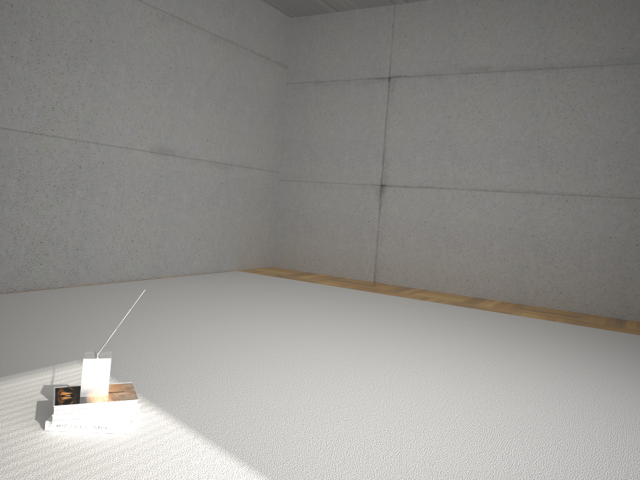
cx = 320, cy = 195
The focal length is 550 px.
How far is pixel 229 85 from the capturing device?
6009 mm

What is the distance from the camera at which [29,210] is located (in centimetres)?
415

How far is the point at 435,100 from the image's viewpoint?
19.5 feet

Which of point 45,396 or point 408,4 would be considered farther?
point 408,4

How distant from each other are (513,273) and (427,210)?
3.53ft

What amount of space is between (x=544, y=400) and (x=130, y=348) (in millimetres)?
2028

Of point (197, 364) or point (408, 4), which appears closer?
point (197, 364)

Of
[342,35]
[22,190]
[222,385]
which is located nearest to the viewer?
[222,385]

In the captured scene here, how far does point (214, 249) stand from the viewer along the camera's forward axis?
5955 millimetres

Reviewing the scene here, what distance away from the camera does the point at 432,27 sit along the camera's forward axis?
237 inches

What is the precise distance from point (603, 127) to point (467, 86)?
1372 mm

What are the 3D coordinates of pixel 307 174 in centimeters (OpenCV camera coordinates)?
(-16, -26, 672)

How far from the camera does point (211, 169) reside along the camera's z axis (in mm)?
5843

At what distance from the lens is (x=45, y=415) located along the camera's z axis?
1.93 m

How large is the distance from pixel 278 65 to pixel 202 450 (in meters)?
5.56

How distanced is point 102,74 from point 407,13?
3.35 metres

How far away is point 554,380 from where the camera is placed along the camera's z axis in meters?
2.84

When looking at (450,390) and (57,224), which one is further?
(57,224)

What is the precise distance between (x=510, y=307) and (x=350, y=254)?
1.91 m

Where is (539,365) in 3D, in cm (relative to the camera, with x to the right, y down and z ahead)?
(125, 96, 313)

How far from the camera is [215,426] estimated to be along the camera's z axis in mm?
1952

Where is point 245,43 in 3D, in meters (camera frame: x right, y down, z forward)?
(-0.83, -1.71, 6.21)

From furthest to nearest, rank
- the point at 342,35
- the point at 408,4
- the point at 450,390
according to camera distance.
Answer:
1. the point at 342,35
2. the point at 408,4
3. the point at 450,390
